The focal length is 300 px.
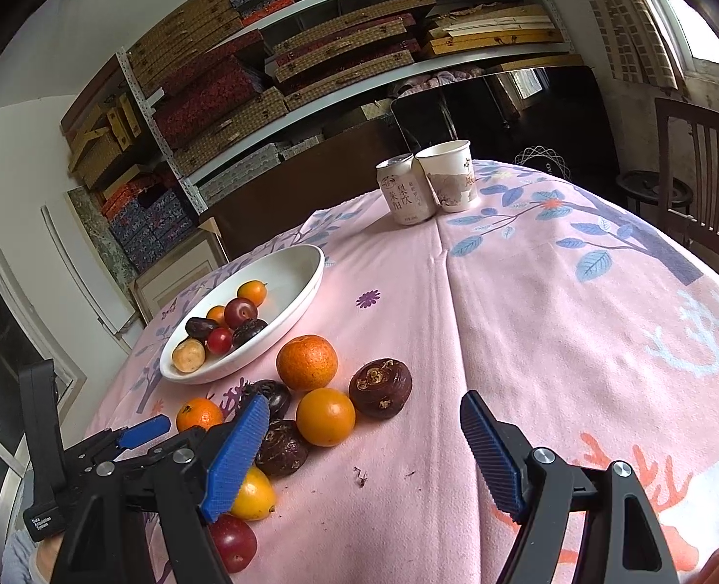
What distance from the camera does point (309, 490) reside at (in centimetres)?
15.1

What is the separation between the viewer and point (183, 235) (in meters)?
1.303

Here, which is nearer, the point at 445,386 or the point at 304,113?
the point at 445,386

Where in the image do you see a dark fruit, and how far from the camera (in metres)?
(282, 447), 0.162 metres

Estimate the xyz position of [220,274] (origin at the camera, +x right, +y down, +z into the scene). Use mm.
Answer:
(-309, -43, 616)

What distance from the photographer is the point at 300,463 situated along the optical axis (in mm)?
163

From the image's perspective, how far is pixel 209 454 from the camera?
70mm

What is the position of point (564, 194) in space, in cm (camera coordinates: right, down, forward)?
(23.0, -11.6, 27.0)

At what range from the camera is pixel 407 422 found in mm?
167

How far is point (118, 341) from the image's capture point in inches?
45.51

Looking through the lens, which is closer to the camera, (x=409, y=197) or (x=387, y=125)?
(x=409, y=197)

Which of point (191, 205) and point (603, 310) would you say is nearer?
point (603, 310)

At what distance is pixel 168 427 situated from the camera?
22.5 cm

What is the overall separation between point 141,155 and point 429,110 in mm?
1481

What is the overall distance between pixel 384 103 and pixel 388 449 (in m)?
1.302

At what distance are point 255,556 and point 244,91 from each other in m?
1.244

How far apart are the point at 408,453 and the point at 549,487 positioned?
0.353 feet

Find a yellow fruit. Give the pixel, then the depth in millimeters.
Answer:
[254, 494], 137 millimeters

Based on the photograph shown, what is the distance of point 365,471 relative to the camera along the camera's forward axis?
0.490ft
